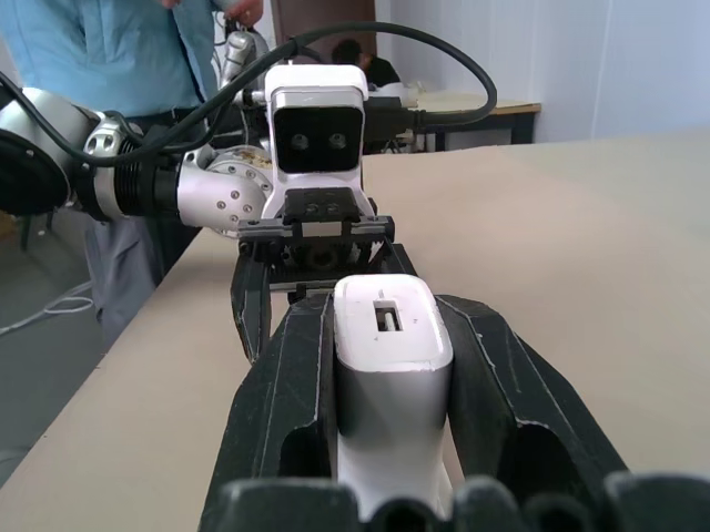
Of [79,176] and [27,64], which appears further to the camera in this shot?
[27,64]

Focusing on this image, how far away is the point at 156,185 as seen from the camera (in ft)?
0.972

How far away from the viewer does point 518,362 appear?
0.221ft

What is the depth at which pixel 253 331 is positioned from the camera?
0.549ft

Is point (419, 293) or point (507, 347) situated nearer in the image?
point (507, 347)

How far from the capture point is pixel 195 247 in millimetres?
385

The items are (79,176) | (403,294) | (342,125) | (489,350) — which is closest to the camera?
(489,350)

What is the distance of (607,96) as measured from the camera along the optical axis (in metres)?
0.940

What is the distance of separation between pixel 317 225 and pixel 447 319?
13.1cm

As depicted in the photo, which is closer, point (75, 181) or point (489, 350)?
point (489, 350)

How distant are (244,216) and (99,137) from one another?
107mm

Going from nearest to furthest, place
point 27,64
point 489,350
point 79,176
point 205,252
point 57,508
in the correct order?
point 489,350
point 57,508
point 79,176
point 205,252
point 27,64

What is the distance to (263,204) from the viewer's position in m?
0.302

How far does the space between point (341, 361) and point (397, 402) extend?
13 millimetres

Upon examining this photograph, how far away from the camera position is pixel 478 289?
0.270 meters

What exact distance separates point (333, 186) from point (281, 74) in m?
0.060

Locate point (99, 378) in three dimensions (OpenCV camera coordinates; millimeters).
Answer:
(-128, 58, 223)

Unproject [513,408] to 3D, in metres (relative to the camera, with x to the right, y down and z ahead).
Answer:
(0.023, 0.020, 0.060)

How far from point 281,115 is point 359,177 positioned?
0.056 metres

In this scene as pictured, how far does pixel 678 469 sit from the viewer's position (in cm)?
15.0

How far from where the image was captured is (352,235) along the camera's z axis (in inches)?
8.49

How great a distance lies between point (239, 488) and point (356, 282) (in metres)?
0.057

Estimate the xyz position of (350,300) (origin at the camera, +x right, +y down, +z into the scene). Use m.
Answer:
(0.000, 0.008, 0.094)
